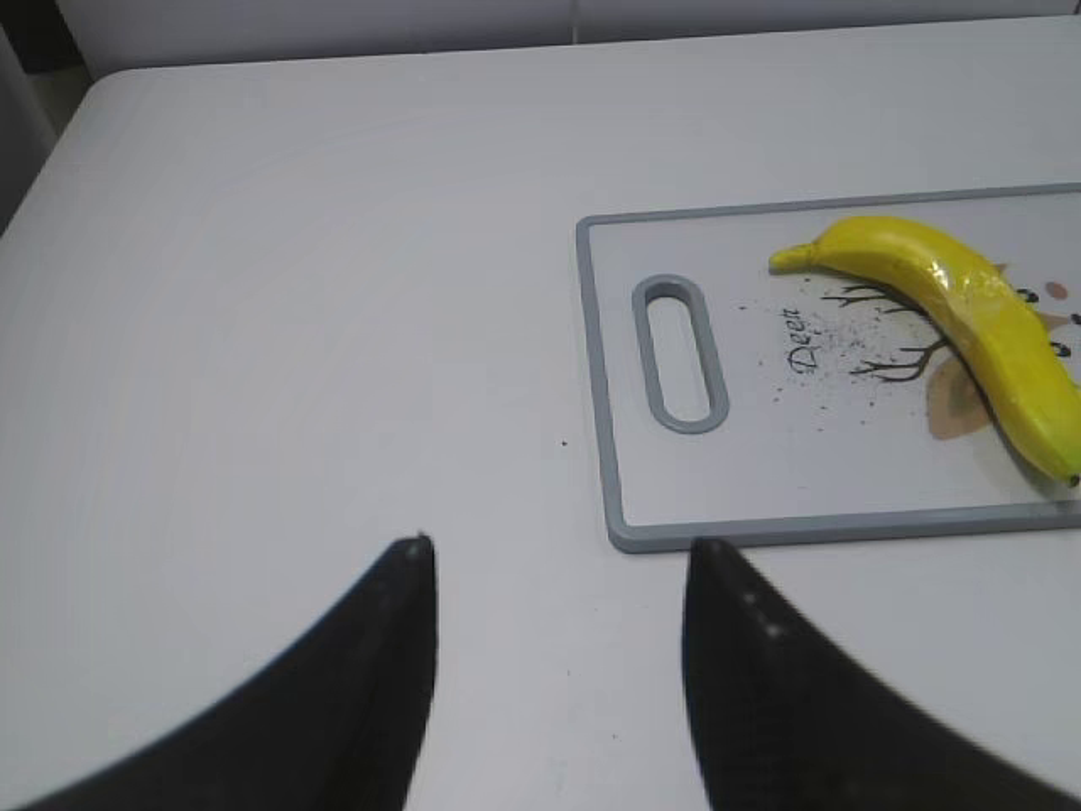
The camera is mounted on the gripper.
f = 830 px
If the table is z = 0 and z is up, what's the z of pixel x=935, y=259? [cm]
3.6
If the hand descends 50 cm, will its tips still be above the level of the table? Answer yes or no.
no
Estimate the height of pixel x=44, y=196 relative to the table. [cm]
0.0
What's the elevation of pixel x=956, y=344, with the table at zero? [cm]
1.5
